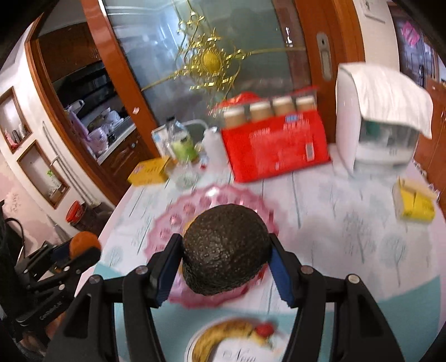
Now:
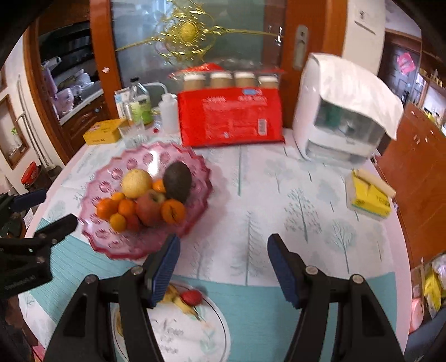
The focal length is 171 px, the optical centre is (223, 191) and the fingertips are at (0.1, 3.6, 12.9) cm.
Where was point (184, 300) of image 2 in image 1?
[259, 333]
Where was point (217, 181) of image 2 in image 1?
[278, 216]
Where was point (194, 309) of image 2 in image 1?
[268, 339]
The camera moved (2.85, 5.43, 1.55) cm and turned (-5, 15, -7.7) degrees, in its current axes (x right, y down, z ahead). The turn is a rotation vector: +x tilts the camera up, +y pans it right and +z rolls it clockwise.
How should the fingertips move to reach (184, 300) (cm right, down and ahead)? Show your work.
Same point in image 1: (259, 333)
Lens distortion: too large to triangulate
Depth by eye ≈ 20.1 cm
Right of the camera ≈ -5.5 cm
Down from the camera ≈ 15.4 cm
From the fingertips = (right, down, depth) - fingertips = (-5.5, 15.4, 20.1) - (0.1, 3.6, 12.9) = (-5.6, 11.8, 7.2) cm
Between the fingers? no
